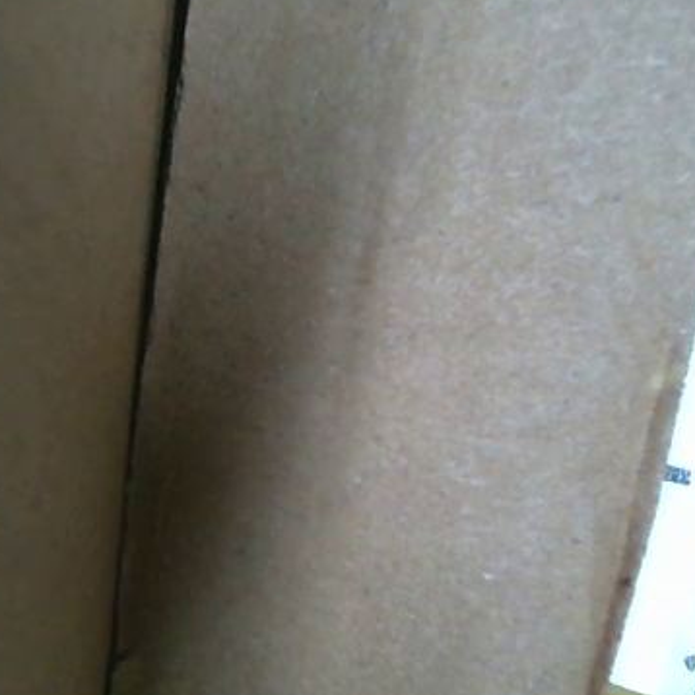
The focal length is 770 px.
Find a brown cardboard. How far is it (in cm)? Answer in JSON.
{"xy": [451, 160], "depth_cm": 4.9}
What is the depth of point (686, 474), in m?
0.191
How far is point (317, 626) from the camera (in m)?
0.053
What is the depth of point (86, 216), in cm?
4.7
